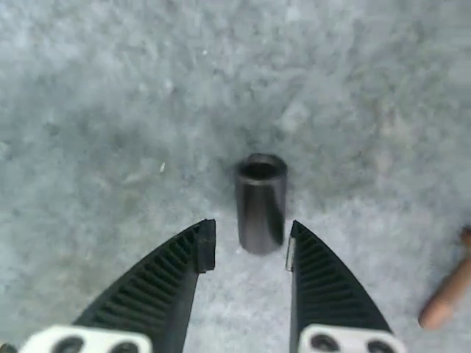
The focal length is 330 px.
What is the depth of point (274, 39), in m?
0.10
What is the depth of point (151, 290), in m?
0.09
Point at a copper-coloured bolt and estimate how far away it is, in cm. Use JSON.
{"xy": [447, 296], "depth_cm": 15.4}
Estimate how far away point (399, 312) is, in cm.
17.6
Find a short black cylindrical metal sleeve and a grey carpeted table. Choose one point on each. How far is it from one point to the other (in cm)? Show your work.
Short black cylindrical metal sleeve: pixel (261, 203), depth ≈ 11.0 cm
Grey carpeted table: pixel (110, 110), depth ≈ 10.7 cm
Difference in the image plane ≈ 5.7 cm
Depth difference = 11.0 − 10.7 = 0.3 cm
Total distance = √(difference in the image plane² + depth difference²) = √(5.7² + 0.3²) = 5.7 cm
